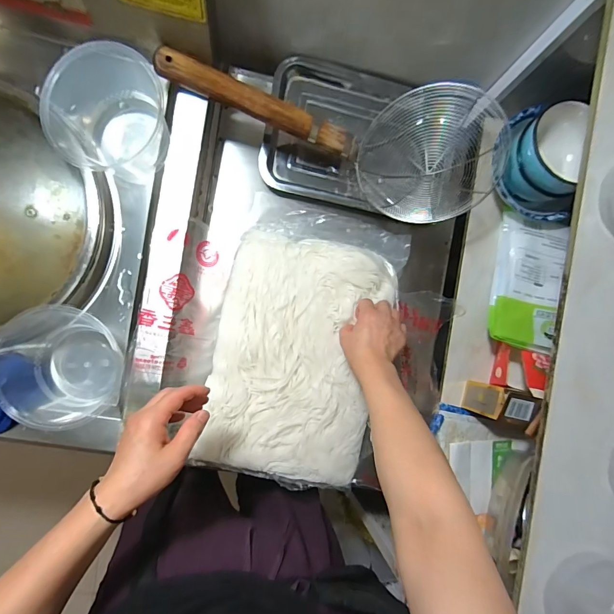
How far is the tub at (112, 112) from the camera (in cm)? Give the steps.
Endpoints: (118, 42), (119, 177)
True size ≈ 16.9 cm
Apparent size = √((119 - 118)² + (177 - 42)²) = 135 px
Focal length ≈ 370 px
Depth = focal length × true size / apparent size = 370 × 16.9 / 135 = 46.3 cm
